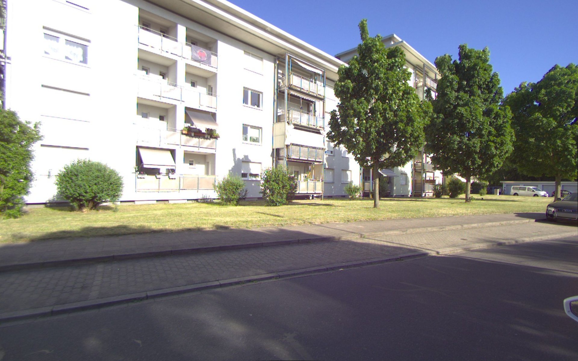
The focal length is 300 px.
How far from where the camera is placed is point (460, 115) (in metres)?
20.8

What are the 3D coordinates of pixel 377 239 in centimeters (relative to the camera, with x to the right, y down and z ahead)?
(229, 146, 788)

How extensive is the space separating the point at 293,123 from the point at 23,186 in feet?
59.6

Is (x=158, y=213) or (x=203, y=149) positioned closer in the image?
(x=158, y=213)

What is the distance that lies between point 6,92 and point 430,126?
24641mm

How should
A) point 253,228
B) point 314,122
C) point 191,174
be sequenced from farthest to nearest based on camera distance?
point 314,122
point 191,174
point 253,228

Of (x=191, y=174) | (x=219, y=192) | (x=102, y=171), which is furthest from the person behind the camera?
(x=191, y=174)

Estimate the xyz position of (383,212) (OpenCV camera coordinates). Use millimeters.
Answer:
(3884, 1207, 12497)

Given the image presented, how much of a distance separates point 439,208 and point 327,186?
15.8m

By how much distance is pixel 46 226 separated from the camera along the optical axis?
7.27 meters

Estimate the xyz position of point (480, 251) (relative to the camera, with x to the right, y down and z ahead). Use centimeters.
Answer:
(448, 156, 703)

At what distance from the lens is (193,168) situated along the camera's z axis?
70.8 feet

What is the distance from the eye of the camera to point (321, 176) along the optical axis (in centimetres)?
2751

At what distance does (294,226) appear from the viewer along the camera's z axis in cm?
896

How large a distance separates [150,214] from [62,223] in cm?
253

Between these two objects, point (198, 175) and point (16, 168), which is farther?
point (198, 175)

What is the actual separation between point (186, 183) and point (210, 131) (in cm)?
378

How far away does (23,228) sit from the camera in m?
7.11

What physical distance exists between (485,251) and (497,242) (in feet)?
6.42

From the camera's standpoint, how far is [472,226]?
10.8 metres

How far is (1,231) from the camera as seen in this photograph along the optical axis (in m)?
6.59

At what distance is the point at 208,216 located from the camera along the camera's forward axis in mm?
9918

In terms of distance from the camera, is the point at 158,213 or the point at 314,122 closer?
the point at 158,213
